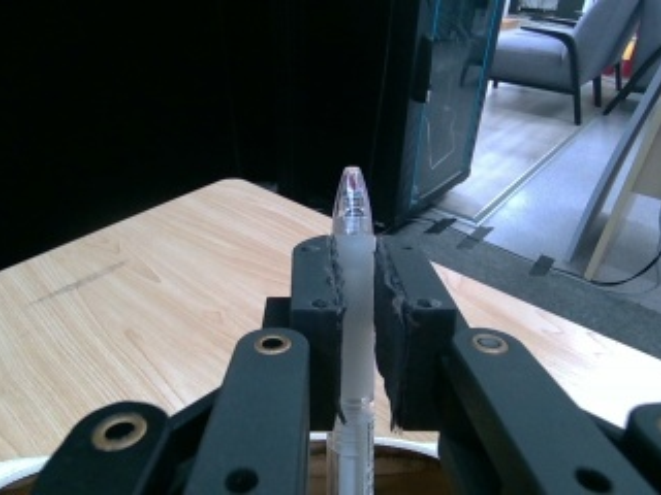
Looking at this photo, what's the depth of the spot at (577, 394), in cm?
31.5
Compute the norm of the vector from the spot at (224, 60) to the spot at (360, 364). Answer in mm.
1321
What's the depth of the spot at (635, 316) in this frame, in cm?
130.7
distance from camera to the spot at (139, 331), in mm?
353
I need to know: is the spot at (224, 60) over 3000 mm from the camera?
no
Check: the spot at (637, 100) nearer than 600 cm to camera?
yes
